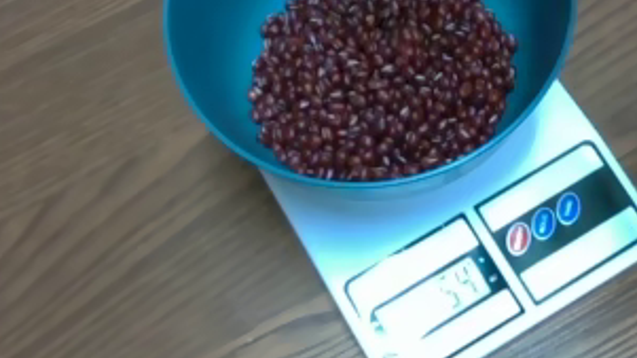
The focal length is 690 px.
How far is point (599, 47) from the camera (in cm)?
37.8
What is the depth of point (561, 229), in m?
0.330
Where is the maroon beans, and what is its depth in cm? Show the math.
Location: (377, 64)
Opposite edges: (252, 69), (515, 69)
Size in pixels = 515 − 252 = 263 px
Real size ≈ 12.6 cm
Distance from the camera = focal length × real size / size in pixels = 690 × 12.6 / 263 = 33.1 cm
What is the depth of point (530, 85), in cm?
30.0
